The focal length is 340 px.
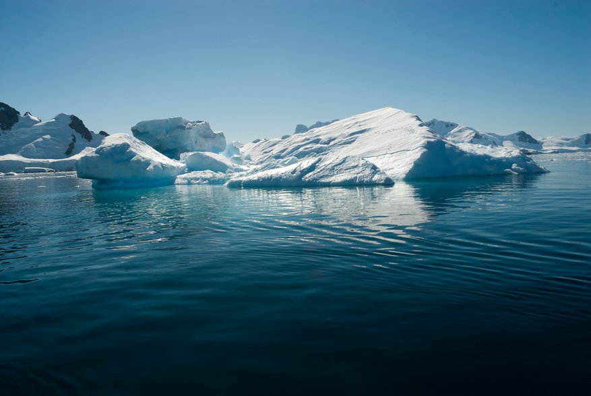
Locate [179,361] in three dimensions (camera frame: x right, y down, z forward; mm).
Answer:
(-1183, 1665, 3520)

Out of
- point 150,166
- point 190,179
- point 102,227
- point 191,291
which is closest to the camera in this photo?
point 191,291

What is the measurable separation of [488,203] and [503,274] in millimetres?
9969

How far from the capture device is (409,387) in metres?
3.03

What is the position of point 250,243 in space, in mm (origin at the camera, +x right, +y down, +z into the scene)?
(-1158, 1158, 8844)

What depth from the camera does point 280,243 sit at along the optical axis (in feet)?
28.5

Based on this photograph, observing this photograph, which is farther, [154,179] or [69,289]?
[154,179]

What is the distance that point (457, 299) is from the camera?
4770mm

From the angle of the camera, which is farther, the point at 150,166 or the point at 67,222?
the point at 150,166

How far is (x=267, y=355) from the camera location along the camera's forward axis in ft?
11.7

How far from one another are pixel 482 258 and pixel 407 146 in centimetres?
2891

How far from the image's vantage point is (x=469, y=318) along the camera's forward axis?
423cm

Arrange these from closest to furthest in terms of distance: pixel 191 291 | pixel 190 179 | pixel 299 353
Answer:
1. pixel 299 353
2. pixel 191 291
3. pixel 190 179

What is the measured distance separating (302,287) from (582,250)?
5849mm

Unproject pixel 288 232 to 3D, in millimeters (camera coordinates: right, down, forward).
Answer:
(-217, 1004, 10070)

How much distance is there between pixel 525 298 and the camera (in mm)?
4695

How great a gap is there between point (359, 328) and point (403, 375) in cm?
95

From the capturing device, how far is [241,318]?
446cm

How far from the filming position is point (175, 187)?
35.0 meters

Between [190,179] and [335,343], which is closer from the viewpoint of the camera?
[335,343]

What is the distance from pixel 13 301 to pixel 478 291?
713 cm

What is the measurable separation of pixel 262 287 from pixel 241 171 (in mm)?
41183

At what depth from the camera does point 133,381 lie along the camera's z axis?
3207 millimetres
